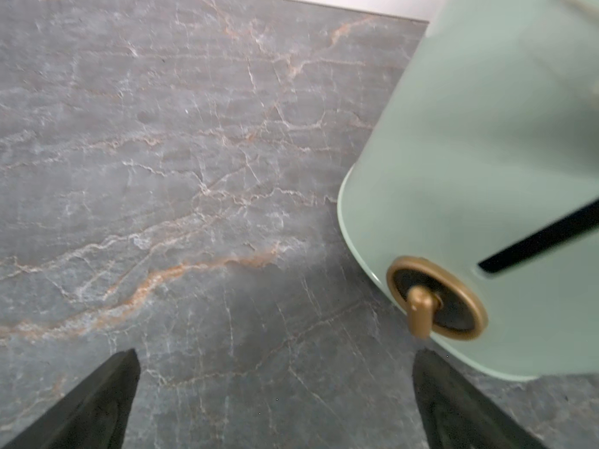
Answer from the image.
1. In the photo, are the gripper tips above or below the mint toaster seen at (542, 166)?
below
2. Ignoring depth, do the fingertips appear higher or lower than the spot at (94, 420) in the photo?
higher
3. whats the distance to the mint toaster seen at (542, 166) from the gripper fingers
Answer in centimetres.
about 8.9 centimetres
